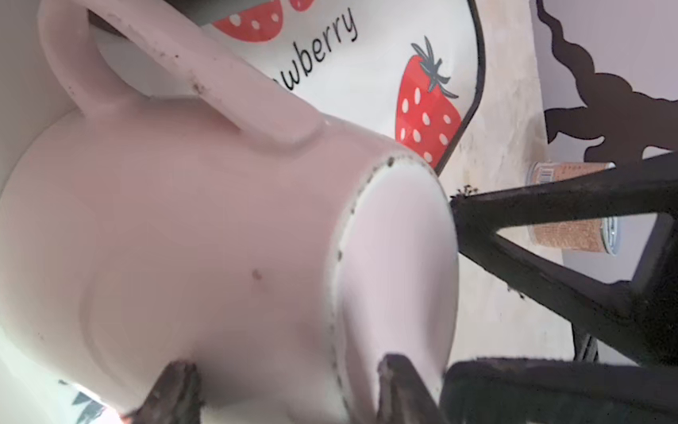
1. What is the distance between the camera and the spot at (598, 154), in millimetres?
About 621 millimetres.
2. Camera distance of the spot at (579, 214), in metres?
About 0.165 metres.
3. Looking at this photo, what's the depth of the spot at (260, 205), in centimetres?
About 9.9 centimetres.
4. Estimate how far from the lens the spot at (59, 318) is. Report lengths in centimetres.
About 12.4 centimetres.
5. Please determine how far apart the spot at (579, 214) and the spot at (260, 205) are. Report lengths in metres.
About 0.106 metres.
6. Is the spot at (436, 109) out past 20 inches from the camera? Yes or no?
No.
